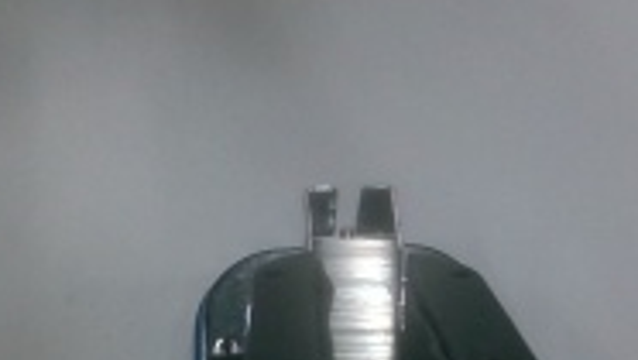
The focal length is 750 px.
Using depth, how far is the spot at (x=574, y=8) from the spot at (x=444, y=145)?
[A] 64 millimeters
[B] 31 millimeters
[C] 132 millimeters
A
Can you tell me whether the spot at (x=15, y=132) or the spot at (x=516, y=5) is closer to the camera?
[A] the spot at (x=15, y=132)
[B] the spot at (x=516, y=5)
A
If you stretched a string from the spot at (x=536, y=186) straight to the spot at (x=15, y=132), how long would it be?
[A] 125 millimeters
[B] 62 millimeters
A
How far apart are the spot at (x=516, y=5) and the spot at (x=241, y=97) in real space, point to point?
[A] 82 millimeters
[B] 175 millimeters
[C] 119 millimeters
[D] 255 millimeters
A
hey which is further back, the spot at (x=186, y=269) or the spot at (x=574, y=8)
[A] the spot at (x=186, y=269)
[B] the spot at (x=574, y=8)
B
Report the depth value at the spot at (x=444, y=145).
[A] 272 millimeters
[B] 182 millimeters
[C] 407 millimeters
B
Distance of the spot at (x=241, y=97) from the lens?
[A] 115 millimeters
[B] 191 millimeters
B
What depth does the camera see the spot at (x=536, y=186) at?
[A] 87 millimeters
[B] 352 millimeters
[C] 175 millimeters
C
